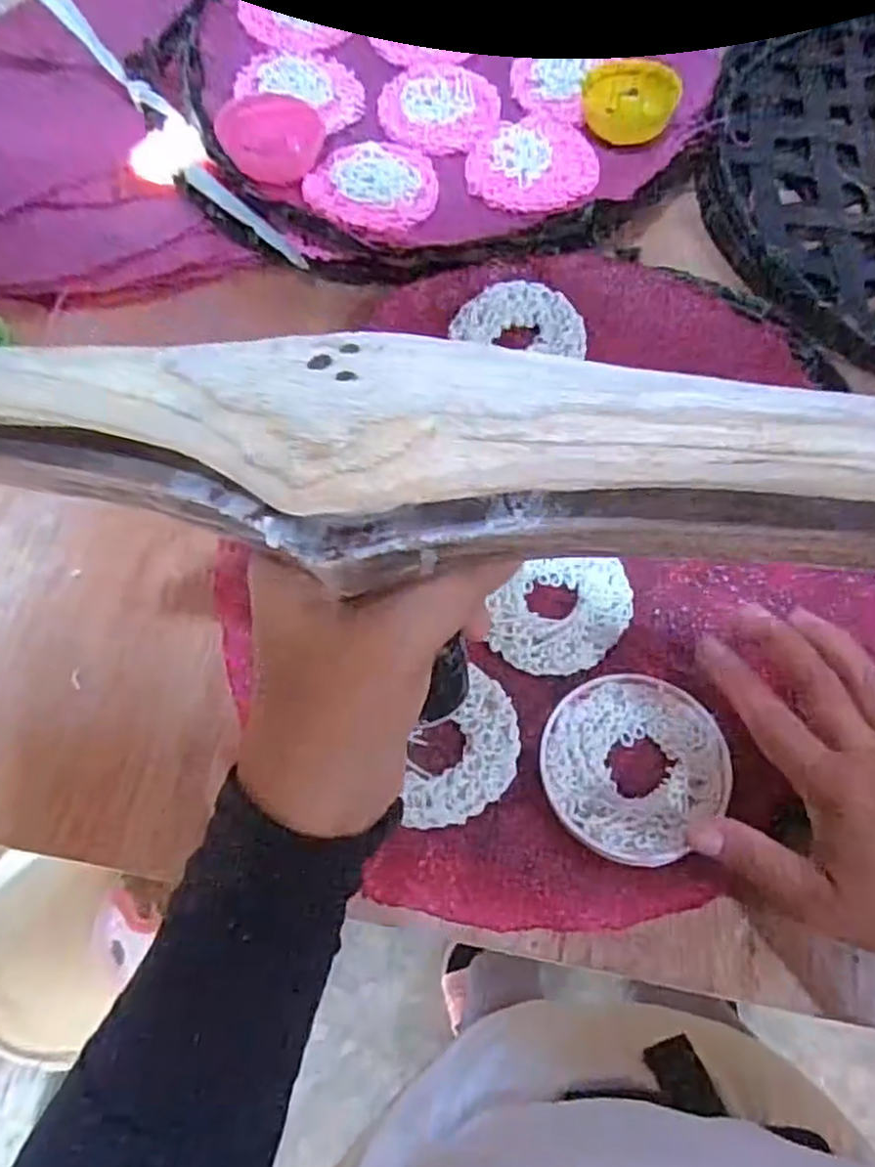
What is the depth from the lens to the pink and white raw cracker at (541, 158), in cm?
46.0
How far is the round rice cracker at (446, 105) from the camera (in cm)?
48.8
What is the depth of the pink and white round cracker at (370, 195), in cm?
45.4
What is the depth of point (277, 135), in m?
0.447
